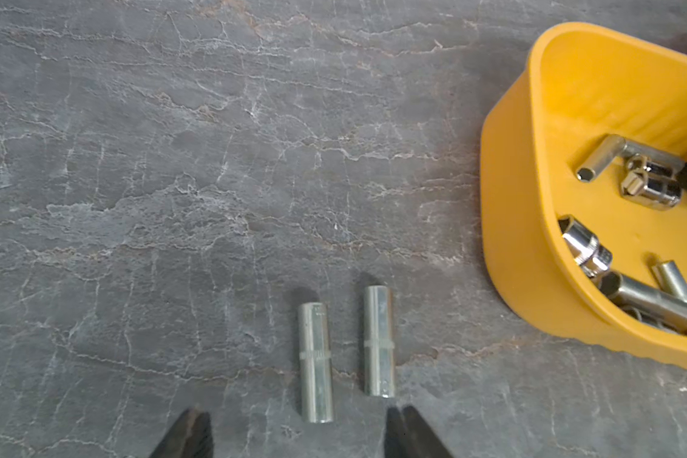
Prompt: Viewing this image upside down (turned, not mirrored), which side of the sockets @ (315,361) is the socket @ (652,186) on, left or right? Answer in JSON.
Response: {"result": "left"}

Prompt: Would the sockets @ (315,361) have to move leftward in the image to sit directly above or below the socket @ (652,186)? Answer in JSON.
Response: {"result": "no"}

Prompt: In pixel coordinates with the origin at the top-left and y increasing downward, which has the larger y value: the socket @ (652,186) or the sockets @ (315,361)? Answer in JSON.
Response: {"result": "the sockets"}

